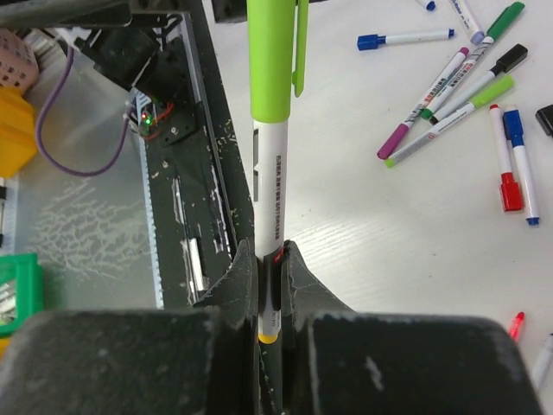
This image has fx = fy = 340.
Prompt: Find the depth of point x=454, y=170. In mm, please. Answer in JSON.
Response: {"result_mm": 327}

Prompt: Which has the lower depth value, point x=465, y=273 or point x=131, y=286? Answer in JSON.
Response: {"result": "point x=465, y=273"}

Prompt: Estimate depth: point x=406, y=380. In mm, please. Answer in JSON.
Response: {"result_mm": 31}

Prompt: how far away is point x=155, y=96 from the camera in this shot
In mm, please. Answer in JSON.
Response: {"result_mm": 502}

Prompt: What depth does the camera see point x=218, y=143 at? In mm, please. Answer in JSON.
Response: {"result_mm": 479}

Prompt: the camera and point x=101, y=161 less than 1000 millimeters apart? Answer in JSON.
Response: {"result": true}

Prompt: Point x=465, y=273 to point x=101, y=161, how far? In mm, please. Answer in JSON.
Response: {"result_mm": 565}

